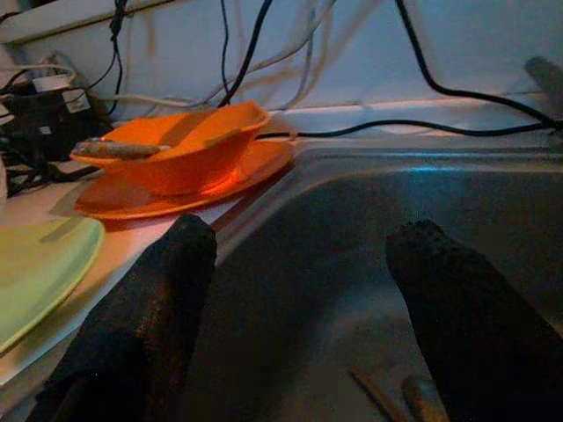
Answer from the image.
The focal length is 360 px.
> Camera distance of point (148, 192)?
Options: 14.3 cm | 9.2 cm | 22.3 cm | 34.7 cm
34.7 cm
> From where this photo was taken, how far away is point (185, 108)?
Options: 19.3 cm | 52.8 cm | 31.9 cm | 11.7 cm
52.8 cm
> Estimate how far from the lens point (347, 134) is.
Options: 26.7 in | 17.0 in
17.0 in
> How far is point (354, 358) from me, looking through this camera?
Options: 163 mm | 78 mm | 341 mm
341 mm
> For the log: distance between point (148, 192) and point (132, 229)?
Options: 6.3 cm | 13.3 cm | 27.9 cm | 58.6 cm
6.3 cm
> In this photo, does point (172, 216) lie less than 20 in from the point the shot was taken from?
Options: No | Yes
Yes
